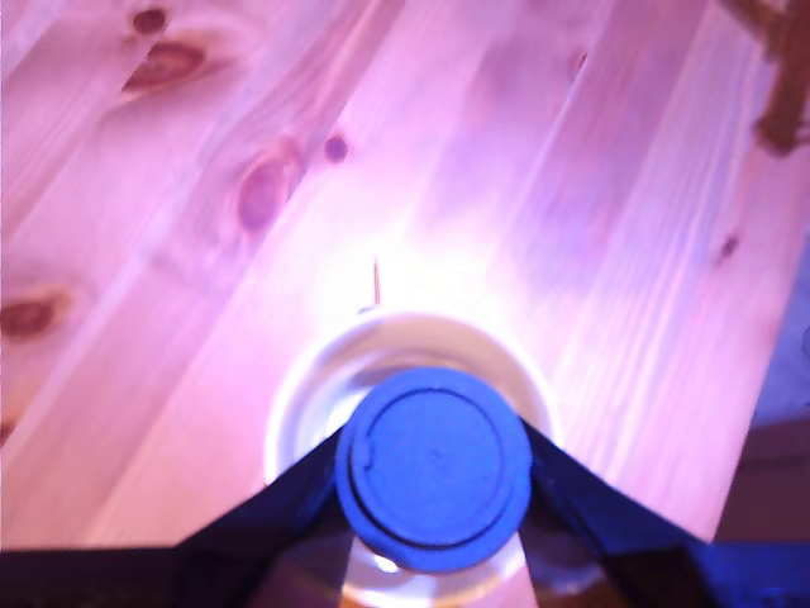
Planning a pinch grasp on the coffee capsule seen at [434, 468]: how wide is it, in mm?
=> 35 mm
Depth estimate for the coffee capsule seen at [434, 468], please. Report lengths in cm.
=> 9.7 cm
